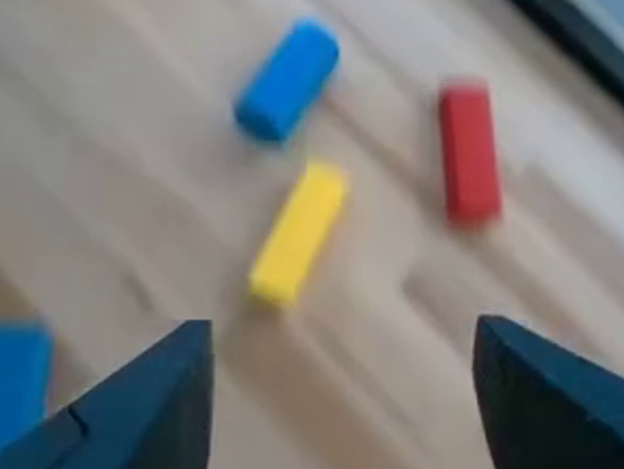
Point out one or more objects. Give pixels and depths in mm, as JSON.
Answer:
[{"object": "blue cylinder", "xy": [286, 77], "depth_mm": 353}, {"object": "red bar", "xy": [467, 152], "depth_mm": 374}, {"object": "yellow bar", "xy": [297, 233], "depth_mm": 337}]

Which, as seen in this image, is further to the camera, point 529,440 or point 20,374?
point 20,374

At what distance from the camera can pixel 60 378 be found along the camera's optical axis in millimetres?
313

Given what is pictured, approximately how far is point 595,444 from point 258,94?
29.4 centimetres

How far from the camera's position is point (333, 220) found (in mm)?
344

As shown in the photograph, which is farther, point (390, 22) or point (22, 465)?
point (390, 22)

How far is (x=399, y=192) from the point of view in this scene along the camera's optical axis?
0.379m

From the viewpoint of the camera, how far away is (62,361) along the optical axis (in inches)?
12.44

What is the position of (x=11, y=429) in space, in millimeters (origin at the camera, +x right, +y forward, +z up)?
(-122, 274, -79)

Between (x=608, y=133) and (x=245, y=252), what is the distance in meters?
0.232

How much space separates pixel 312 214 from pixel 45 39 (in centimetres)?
17.3

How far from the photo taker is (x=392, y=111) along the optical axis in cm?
39.3

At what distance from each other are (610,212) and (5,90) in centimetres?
34.0

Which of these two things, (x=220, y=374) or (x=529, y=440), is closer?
(x=529, y=440)

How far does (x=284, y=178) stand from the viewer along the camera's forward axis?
36.7cm

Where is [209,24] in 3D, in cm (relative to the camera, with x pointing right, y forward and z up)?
(-5.8, 38.6, 11.8)

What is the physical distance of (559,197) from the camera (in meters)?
0.398

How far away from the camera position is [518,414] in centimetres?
9.0
